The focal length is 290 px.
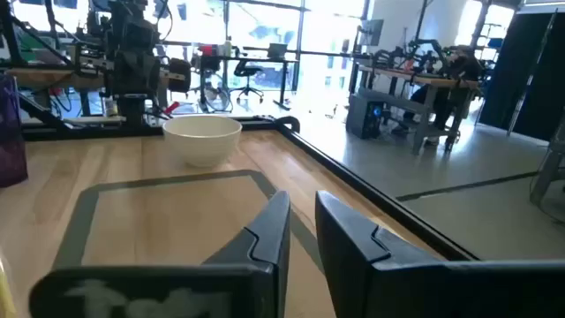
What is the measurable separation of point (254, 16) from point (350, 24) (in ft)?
4.816

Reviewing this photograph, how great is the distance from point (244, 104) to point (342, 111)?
146.5 centimetres

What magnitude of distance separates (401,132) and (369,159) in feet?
3.300

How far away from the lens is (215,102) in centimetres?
379.4

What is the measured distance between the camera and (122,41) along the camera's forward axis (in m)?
0.513

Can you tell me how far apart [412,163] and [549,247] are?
1.295 meters

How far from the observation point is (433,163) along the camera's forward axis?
296.5cm

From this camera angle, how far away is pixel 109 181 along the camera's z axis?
47.1 centimetres

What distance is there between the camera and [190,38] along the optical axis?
13.773ft

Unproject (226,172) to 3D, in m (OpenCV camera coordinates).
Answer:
(-0.102, 0.031, 0.541)

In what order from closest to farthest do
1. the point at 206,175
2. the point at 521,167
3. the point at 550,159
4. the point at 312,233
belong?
the point at 312,233, the point at 206,175, the point at 550,159, the point at 521,167

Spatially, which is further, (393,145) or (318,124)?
(318,124)

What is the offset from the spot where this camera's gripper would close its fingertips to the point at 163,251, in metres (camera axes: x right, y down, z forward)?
(-0.148, 0.093, 0.225)

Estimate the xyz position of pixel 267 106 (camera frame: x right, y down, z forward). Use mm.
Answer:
(-209, -757, 4384)

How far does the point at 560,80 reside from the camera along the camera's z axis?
3.632 meters

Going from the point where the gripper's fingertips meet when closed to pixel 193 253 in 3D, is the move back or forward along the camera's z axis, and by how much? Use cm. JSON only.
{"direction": "forward", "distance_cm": 22.6}

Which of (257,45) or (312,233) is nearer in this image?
(312,233)

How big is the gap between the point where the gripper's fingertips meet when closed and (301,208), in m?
0.347

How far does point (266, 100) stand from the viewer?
4.597 meters

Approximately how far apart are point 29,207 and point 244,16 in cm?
443.8

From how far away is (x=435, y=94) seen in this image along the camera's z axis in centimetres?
301.1

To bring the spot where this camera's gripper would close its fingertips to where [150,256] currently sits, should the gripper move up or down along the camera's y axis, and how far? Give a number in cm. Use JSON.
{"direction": "down", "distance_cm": 9.6}

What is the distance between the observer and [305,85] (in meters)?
4.708

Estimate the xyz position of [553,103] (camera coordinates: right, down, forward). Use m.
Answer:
(3.590, -0.684, 3.718)

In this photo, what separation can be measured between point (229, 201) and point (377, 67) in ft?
11.740

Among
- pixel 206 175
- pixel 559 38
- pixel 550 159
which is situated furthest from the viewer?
pixel 559 38

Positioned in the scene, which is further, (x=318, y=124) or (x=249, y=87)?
(x=249, y=87)
